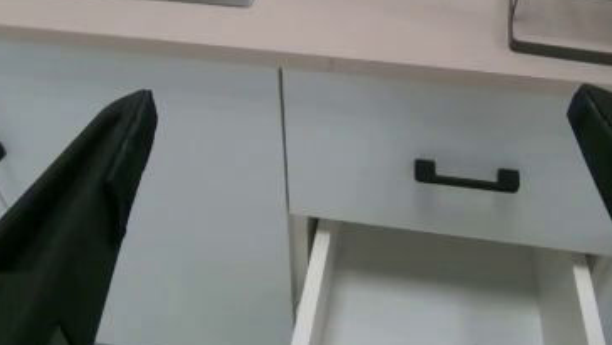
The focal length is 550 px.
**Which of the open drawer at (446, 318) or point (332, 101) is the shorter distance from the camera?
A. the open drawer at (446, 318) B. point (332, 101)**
B.

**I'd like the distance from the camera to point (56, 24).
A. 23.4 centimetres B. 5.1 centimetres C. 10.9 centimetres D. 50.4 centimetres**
D.

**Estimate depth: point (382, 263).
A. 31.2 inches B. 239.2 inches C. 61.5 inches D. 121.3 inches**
A.

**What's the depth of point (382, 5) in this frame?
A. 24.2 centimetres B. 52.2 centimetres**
B.

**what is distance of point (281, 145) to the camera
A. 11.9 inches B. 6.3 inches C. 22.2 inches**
C.

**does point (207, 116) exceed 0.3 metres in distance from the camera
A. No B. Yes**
B.

